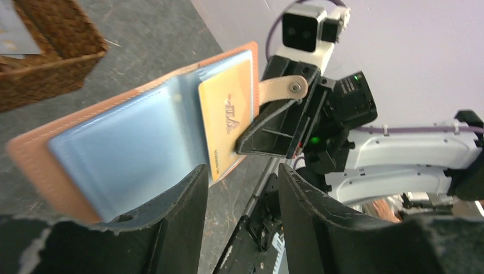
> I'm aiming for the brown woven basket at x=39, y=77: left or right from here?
Left
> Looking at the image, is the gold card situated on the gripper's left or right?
Left
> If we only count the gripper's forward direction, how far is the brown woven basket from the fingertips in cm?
Approx. 11.0 cm
